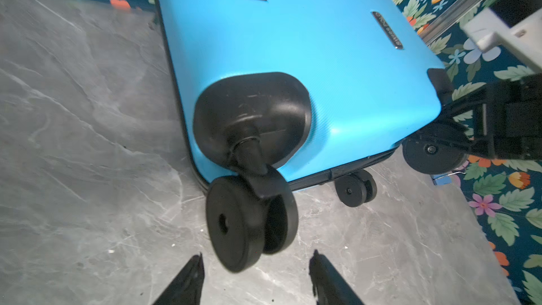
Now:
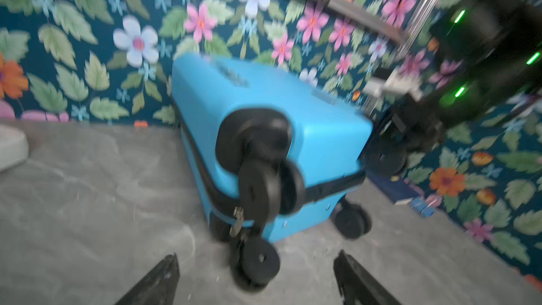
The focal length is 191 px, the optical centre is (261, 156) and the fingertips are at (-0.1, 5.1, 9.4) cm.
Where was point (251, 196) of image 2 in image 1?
[222, 228]
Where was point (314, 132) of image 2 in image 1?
[346, 131]
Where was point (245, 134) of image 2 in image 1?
[234, 129]
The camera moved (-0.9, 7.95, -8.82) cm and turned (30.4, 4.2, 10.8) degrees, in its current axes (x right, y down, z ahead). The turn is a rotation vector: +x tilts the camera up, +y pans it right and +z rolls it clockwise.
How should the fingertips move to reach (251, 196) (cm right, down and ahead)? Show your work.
In image 1: (222, 228)
Lens distortion: small
Corrected for the turn = (222, 228) rotated by (-30.4, -4.2, -10.8) degrees = (218, 409)
Shift in y = 409 - 196 = 213 px
Pixels from centre = 409 - 156 = 253 px
Depth = (focal length * move down - pixels from centre * move ahead) / shift = (191 * 7.95 - 253 * (-8.82)) / 213 = (1518.45 - (-2231.46)) / 213 = 3749.91 / 213 = 17.6 cm
Right of the camera: about -0.9 cm
Down from the camera: about 3.4 cm
Offset = (right, down, depth) - fingertips = (-0.9, 3.4, 17.6) - (-0.1, 5.1, 9.4) = (-0.8, -1.7, 8.2) cm
Would the fingertips close on that exact spot? no
